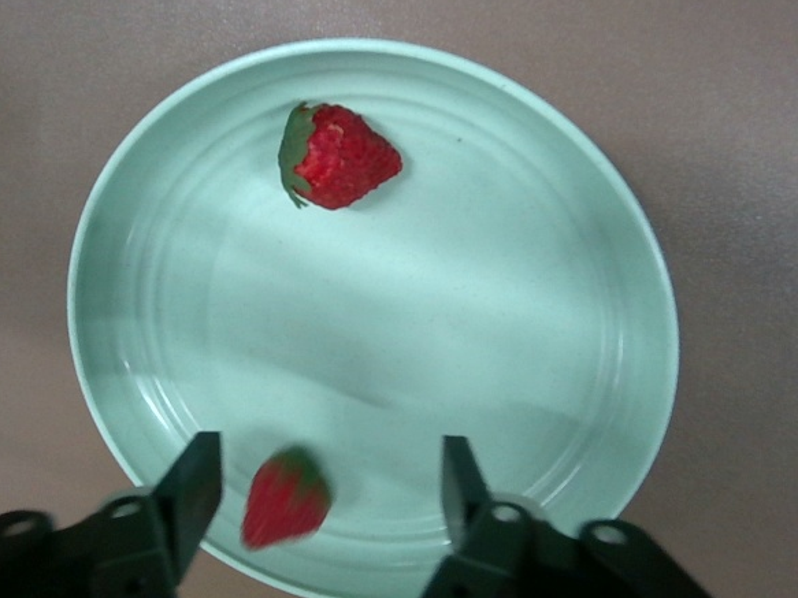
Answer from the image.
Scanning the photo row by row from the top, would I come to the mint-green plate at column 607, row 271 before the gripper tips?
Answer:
yes
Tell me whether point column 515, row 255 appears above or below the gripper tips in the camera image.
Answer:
above
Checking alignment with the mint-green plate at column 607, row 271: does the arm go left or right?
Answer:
right
